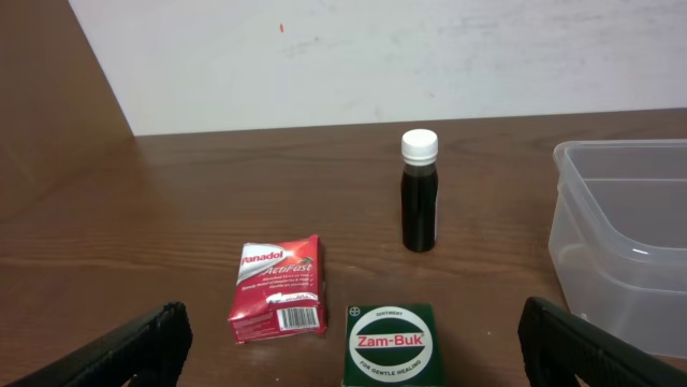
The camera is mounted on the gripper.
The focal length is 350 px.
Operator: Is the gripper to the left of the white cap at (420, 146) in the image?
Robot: Yes
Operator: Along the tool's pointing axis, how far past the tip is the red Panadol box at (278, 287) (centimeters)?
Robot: 14.2 centimeters.
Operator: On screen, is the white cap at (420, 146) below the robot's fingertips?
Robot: No.
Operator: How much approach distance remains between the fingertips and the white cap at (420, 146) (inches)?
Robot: 8.0 inches or so.
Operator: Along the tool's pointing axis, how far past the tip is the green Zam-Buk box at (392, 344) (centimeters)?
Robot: 9.5 centimeters or so.
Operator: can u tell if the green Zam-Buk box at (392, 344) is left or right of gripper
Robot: Confirmed: right.
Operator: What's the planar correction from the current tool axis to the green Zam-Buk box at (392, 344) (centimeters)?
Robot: It's 3.2 centimeters to the right and 12.2 centimeters down.
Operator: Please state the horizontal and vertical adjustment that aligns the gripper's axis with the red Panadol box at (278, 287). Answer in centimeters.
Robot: The sideways and vertical offset from the gripper's axis to the red Panadol box at (278, 287) is 5.3 centimeters to the left and 11.4 centimeters down.
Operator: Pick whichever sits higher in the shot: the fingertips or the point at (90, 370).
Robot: The fingertips are higher in the shot.
